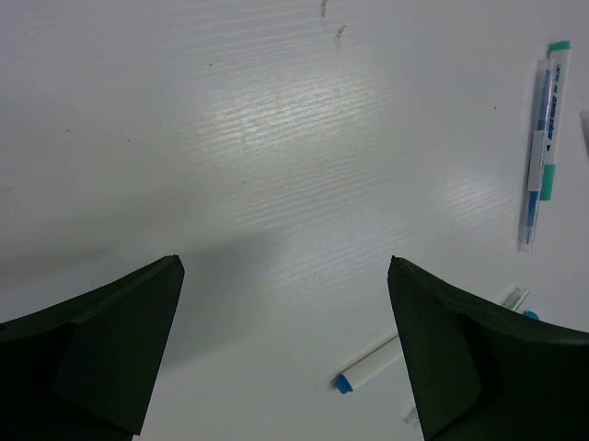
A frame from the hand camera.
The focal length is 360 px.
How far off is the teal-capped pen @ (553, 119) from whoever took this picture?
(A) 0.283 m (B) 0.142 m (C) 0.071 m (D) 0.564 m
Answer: A
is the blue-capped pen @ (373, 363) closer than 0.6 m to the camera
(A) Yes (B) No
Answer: A
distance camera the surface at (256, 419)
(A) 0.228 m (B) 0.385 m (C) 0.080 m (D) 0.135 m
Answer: A
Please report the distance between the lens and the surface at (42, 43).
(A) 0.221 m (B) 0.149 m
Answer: B
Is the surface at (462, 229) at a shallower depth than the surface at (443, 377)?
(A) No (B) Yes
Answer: A
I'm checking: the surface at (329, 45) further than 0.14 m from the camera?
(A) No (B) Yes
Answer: B
